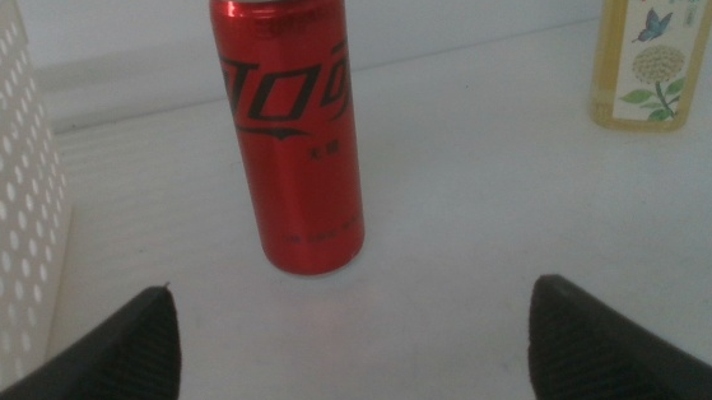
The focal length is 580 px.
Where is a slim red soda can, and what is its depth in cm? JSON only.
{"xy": [292, 114], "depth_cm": 23.2}
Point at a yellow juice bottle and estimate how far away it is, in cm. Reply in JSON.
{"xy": [661, 36], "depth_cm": 34.7}
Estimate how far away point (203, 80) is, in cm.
50.1
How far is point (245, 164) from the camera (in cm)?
26.8
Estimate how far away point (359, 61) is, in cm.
53.3
